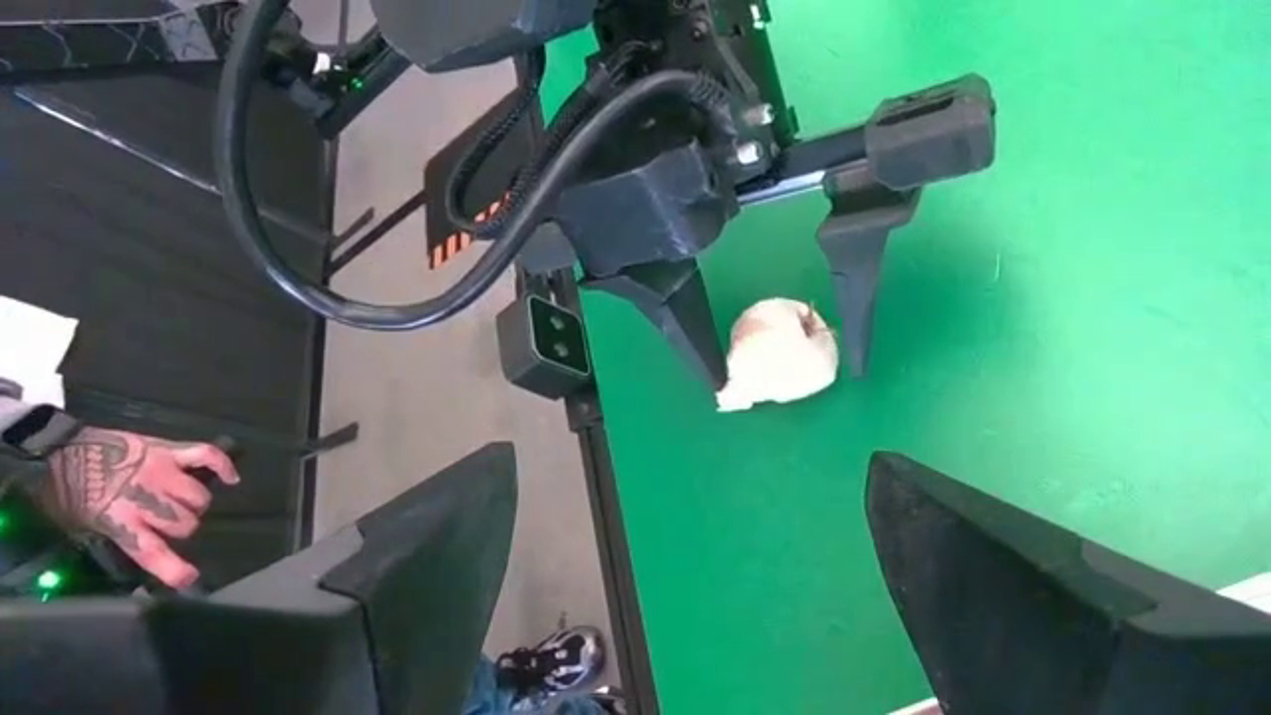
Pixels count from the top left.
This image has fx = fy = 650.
How far should the jaws open to grab the small garlic bulb?
=> 0.045 m
Estimate the camera's range to the small garlic bulb.
=> 0.265 m
